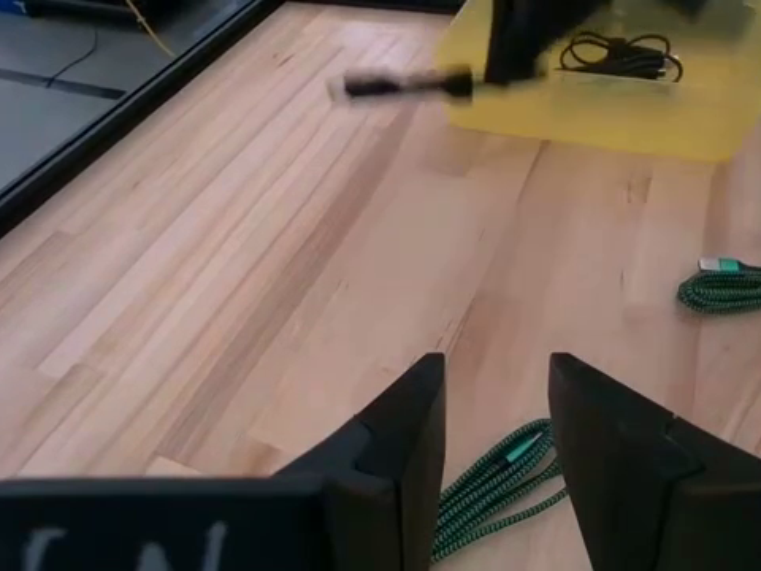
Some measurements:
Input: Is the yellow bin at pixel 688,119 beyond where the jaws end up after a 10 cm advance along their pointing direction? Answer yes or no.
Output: Yes
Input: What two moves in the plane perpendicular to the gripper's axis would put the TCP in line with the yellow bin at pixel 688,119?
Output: Right 0.164 m, then up 0.045 m
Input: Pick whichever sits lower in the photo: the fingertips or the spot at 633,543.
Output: The spot at 633,543
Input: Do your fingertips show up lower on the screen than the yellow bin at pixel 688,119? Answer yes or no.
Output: Yes
